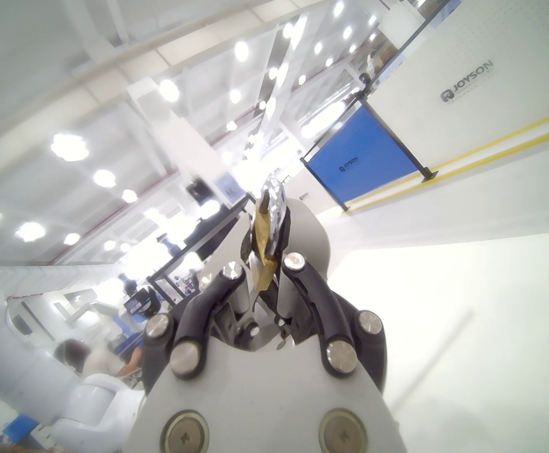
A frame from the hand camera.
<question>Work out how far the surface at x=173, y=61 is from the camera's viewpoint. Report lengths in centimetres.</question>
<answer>Approximately 271.2 cm.</answer>
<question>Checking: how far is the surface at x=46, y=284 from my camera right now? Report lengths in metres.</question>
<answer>Close to 3.950 m.</answer>
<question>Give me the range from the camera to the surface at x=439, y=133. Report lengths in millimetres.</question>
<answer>About 1778 mm from the camera.</answer>
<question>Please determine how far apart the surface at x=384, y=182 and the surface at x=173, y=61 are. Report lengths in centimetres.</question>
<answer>322.8 cm or so.</answer>
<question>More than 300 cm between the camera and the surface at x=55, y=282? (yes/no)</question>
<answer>yes</answer>
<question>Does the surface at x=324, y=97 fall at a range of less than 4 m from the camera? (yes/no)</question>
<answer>no</answer>
